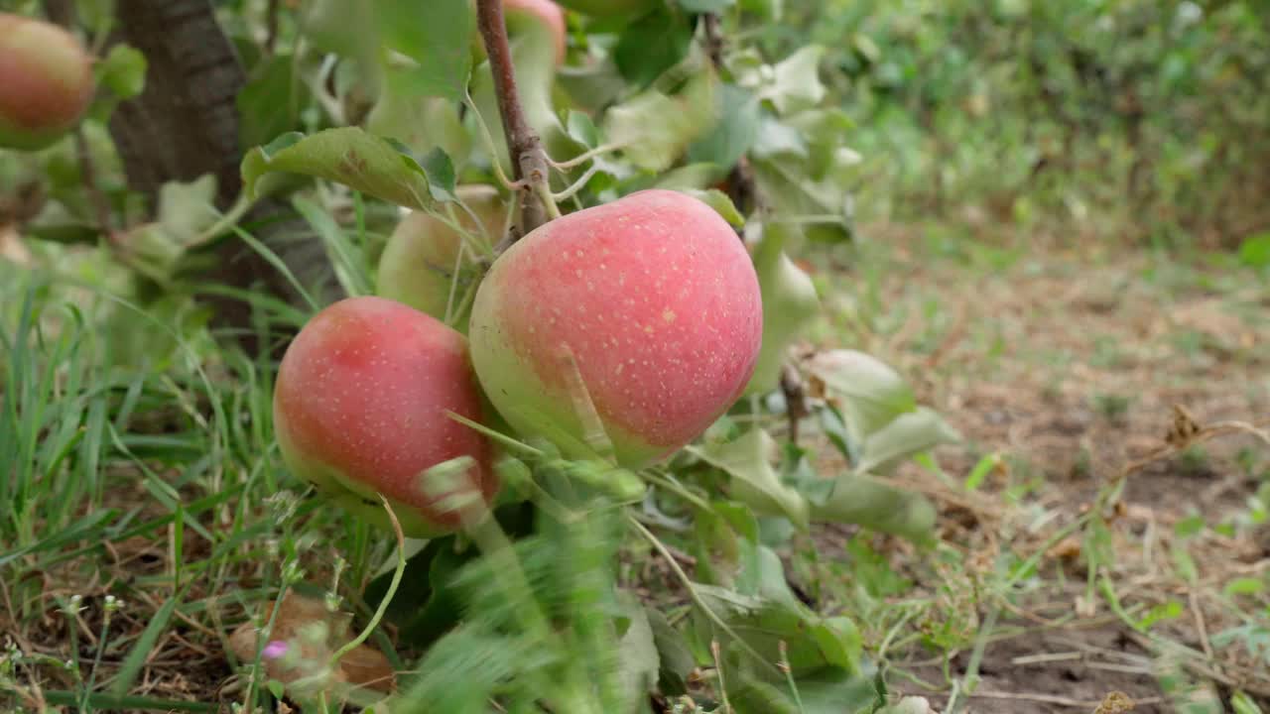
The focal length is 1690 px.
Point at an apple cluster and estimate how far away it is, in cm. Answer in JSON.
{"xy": [521, 357], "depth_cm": 44.4}
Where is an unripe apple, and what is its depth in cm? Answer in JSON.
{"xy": [621, 324], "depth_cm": 44.0}
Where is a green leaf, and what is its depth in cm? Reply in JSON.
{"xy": [343, 166], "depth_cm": 46.9}
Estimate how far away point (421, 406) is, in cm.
46.4
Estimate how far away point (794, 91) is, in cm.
67.1
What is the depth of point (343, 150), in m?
0.46
